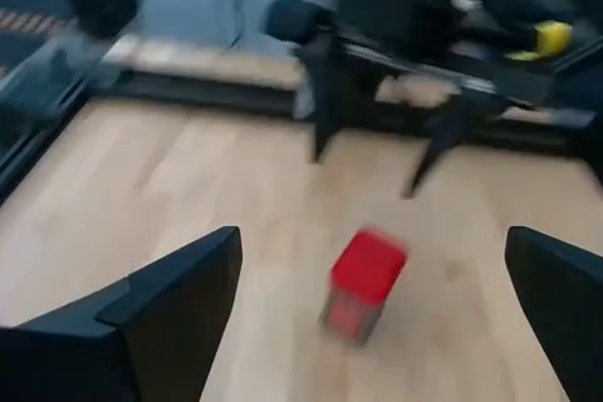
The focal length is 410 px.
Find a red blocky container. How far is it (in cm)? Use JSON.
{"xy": [366, 270], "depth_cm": 30.8}
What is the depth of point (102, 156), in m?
0.47
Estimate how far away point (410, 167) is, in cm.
54.3
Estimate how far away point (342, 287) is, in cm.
30.4
